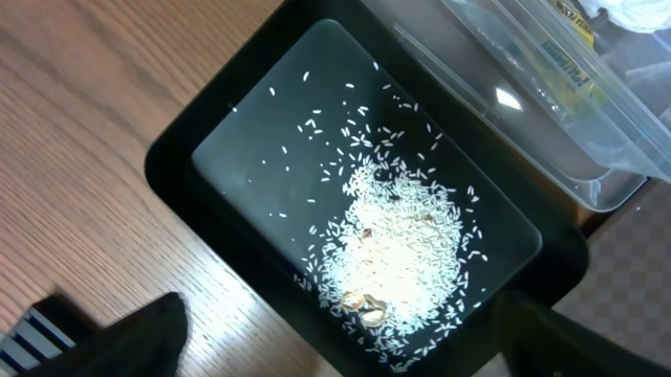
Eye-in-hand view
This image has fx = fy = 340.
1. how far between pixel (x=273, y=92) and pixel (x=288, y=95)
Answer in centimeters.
The distance of pixel (x=273, y=92) from pixel (x=288, y=95) is about 1.2 cm.
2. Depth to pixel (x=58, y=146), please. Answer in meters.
Pixel (x=58, y=146) is at a depth of 0.276 m.
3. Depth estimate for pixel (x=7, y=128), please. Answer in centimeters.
The estimated depth of pixel (x=7, y=128) from the camera is 27.7 cm.
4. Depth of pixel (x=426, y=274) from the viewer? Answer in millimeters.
Relative to the camera, pixel (x=426, y=274) sits at a depth of 268 mm.
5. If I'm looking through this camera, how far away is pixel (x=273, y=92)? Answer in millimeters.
The camera sees pixel (x=273, y=92) at a depth of 262 mm.
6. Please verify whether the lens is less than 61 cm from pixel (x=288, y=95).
Yes
